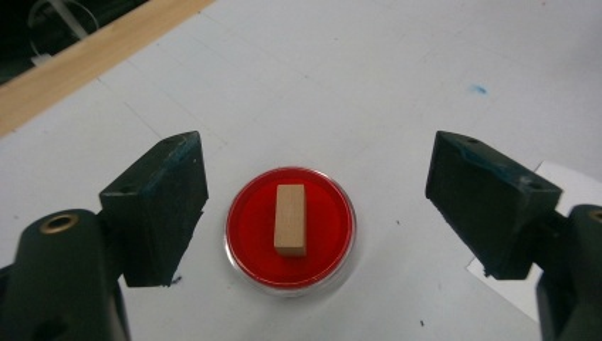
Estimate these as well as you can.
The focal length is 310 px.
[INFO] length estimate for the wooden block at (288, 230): 0.038 meters
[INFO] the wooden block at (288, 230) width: 0.015 meters
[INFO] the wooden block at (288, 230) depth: 0.160 meters
